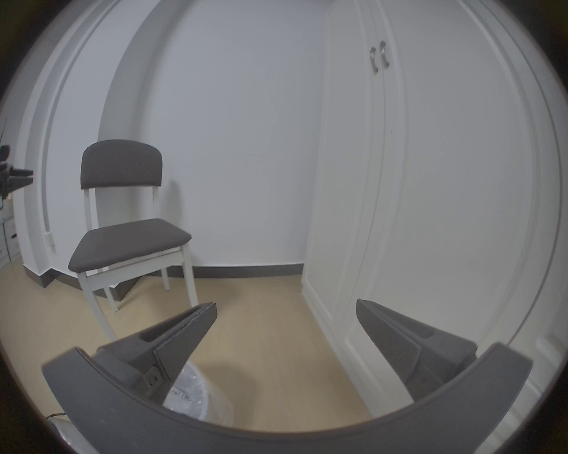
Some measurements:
Measured point to point, the surface at (308, 257) and the surface at (196, 277) are 739 mm apart.
Of the surface at (403, 200) and the surface at (181, 175), the one nearer the lens is the surface at (403, 200).
Between the surface at (196, 277) and the surface at (308, 257), the one that lies farther from the camera is the surface at (196, 277).
The surface at (222, 183) lies at roughly 800 mm from the camera.
The z-distance from the camera to the surface at (251, 235) is 929 mm.
